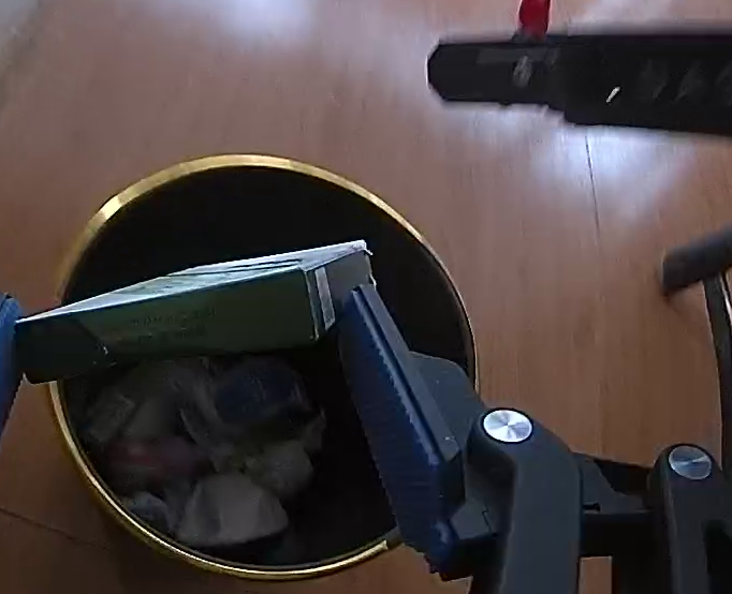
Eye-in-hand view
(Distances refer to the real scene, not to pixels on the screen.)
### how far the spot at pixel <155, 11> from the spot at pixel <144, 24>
Roughly 0.032 m.

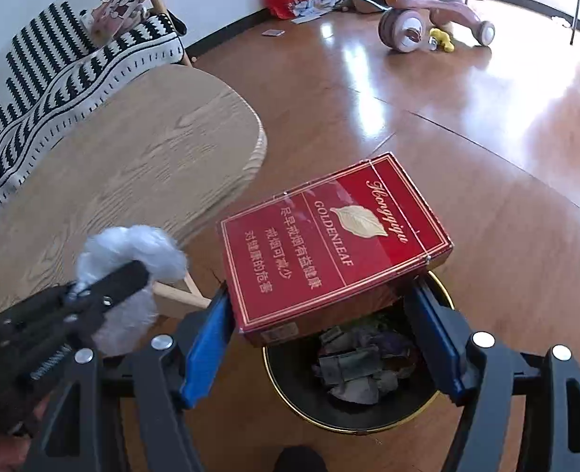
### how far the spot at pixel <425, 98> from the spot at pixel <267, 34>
Roughly 1.285 m.

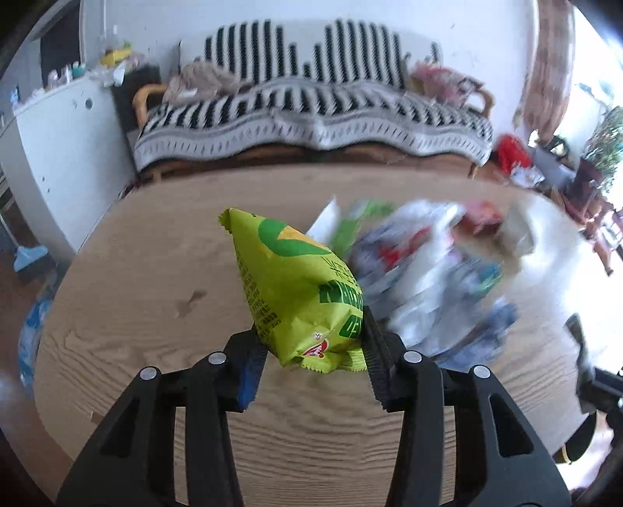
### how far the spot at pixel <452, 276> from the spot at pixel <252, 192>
Roughly 0.313 m.

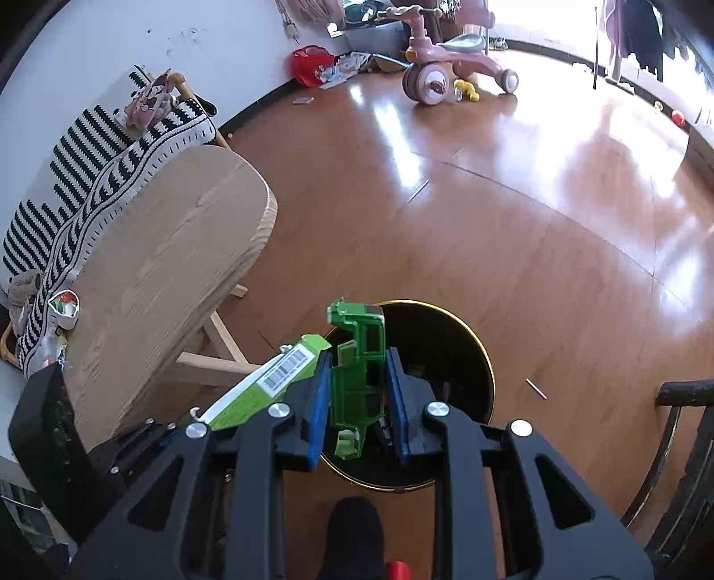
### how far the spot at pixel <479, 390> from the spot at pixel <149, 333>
Roughly 0.386 m.

